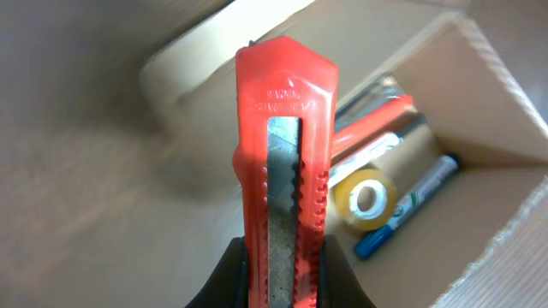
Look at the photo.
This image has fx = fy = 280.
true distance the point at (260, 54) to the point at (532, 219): 39 centimetres
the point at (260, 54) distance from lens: 7 centimetres
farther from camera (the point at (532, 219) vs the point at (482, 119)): The point at (532, 219)
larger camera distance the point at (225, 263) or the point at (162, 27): The point at (162, 27)
